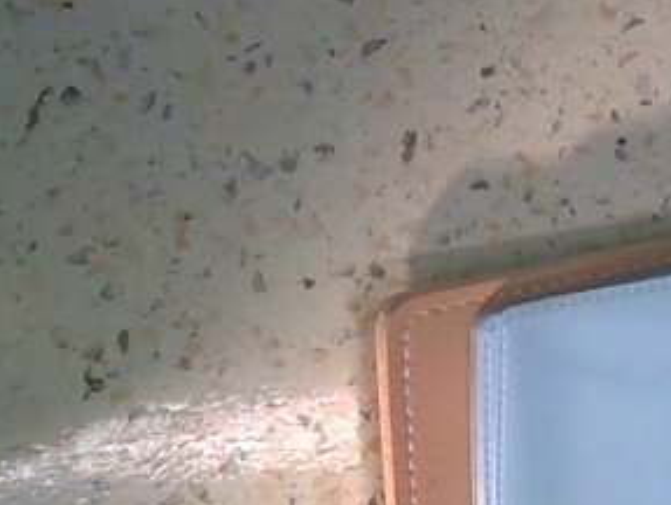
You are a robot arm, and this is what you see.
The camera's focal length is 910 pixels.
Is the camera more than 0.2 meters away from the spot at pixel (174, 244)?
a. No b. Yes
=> a
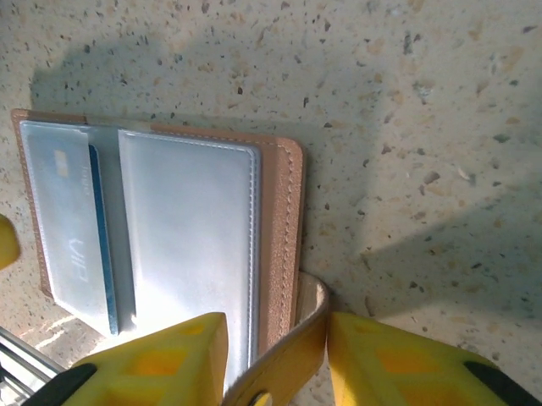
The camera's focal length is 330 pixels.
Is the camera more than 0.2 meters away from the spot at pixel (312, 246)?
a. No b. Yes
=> a
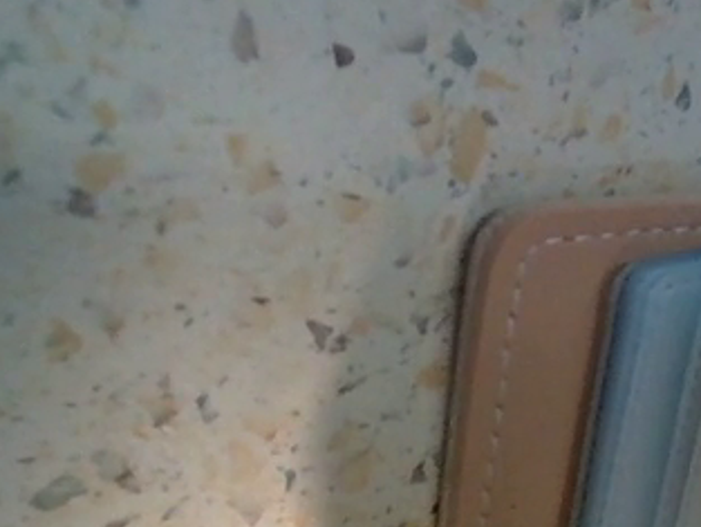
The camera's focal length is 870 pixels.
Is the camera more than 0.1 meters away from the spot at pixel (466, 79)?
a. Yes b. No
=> b
